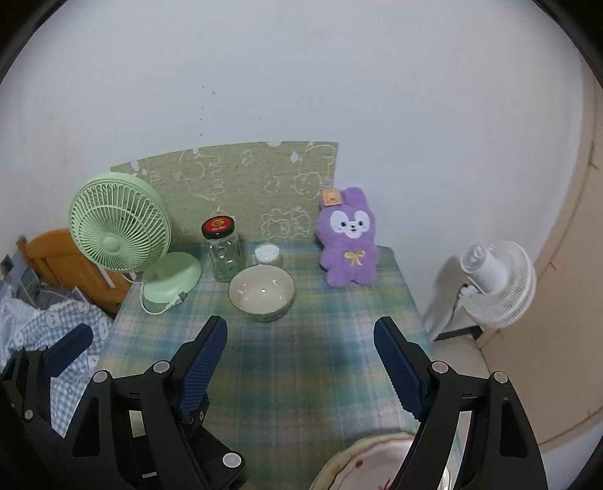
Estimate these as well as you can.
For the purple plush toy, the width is 12.1 cm.
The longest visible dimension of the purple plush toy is 20.3 cm.
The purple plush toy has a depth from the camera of 49.1 cm.
